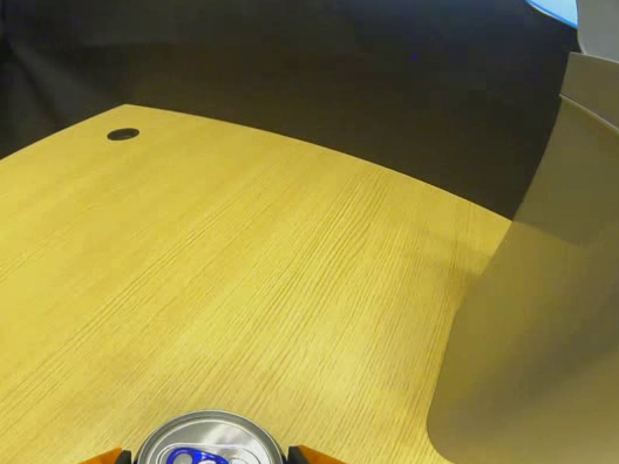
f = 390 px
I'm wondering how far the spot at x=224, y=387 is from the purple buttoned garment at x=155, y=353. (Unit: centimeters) Not in view
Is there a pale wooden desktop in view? Yes
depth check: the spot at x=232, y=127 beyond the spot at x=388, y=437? Yes
